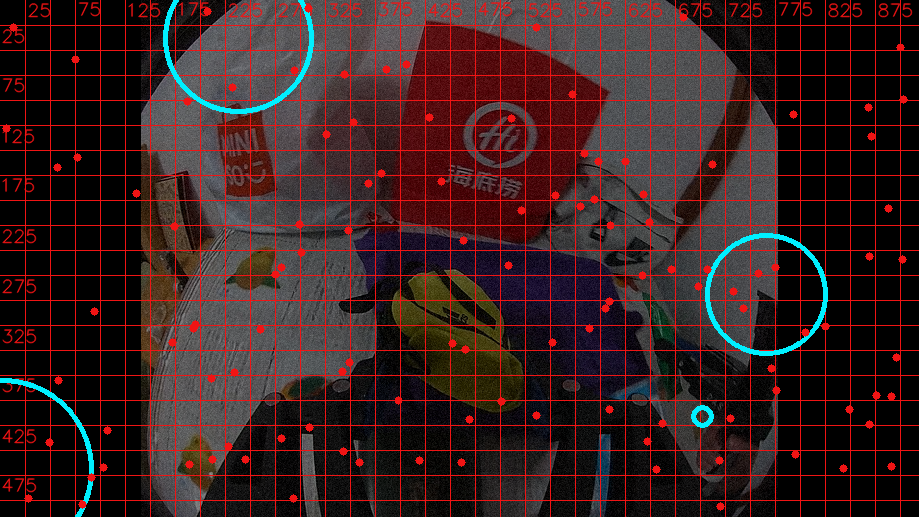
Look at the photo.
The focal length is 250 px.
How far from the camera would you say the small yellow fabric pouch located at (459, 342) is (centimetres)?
8.7

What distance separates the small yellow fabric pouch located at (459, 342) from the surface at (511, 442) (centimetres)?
17.6

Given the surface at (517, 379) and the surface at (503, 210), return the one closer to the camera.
surface at (517, 379)

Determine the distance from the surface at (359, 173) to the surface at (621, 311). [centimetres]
40.1

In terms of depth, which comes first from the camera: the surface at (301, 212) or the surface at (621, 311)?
surface at (301, 212)

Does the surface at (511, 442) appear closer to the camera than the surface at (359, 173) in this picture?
yes

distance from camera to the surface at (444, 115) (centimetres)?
22.7

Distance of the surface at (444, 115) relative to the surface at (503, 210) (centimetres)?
15.5

